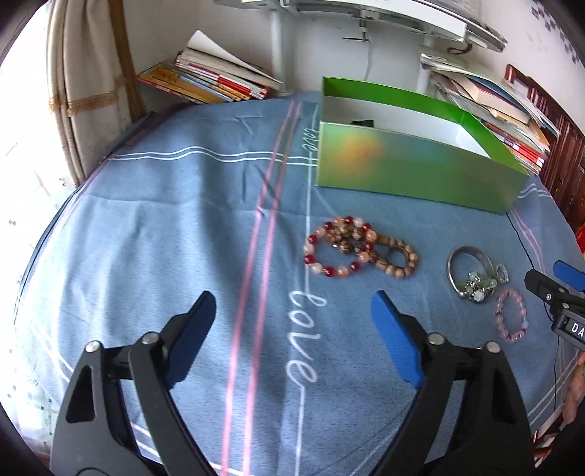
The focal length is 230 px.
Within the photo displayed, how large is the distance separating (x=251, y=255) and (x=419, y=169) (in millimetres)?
176

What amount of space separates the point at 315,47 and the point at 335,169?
0.436 m

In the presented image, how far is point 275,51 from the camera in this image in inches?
14.53

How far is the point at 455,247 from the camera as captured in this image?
178mm

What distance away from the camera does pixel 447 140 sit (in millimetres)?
319

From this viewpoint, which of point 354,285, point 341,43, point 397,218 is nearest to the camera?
point 354,285

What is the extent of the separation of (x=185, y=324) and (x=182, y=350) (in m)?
0.012

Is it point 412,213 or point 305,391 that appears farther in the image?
point 412,213

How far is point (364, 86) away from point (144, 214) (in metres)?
0.361

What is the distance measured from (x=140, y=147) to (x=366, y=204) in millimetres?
379

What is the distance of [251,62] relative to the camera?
43.6cm

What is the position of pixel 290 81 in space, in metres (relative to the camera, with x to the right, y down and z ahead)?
(-0.004, -0.388, 0.486)

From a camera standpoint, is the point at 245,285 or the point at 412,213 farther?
the point at 412,213

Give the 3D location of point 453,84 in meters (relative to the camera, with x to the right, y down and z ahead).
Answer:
(0.319, -0.291, 0.283)

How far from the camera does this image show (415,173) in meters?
0.193

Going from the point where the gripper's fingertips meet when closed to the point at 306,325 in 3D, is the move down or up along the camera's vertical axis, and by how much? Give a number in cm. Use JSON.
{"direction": "down", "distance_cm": 2.7}

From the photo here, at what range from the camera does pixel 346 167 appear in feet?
0.666

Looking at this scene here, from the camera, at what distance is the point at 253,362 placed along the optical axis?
0.123m

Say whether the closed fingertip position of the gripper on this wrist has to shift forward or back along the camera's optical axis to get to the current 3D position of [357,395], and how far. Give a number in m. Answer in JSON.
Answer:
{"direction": "back", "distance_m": 0.022}

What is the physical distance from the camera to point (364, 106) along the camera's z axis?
0.317m

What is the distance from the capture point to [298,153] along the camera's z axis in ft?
0.886

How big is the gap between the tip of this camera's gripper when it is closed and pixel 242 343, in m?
0.049

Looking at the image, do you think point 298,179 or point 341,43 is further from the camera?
point 341,43

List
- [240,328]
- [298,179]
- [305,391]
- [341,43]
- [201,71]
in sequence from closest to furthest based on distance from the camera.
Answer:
[305,391] < [240,328] < [298,179] < [201,71] < [341,43]

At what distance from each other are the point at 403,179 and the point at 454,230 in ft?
0.257

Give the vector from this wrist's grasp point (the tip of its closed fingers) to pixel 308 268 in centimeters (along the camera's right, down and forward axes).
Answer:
(1.3, -0.8, 3.9)

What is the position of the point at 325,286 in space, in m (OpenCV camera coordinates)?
(0.024, 0.039, 0.159)
